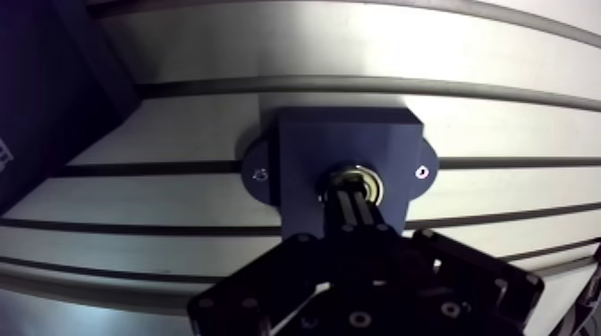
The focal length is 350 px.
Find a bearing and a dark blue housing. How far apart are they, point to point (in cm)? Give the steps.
Bearing: pixel (368, 181), depth ≈ 17.5 cm
Dark blue housing: pixel (350, 144), depth ≈ 17.1 cm
Difference in the image plane ≈ 2.2 cm
Depth difference = 17.5 - 17.1 = 0.4 cm
Distance = √(difference in the image plane² + depth difference²) = √(2.2² + 0.4²) = 2.2 cm
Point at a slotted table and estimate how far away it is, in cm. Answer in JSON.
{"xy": [502, 107], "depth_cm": 18.6}
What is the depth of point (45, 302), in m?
0.26
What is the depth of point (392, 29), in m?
0.16
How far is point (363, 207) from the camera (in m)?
0.15
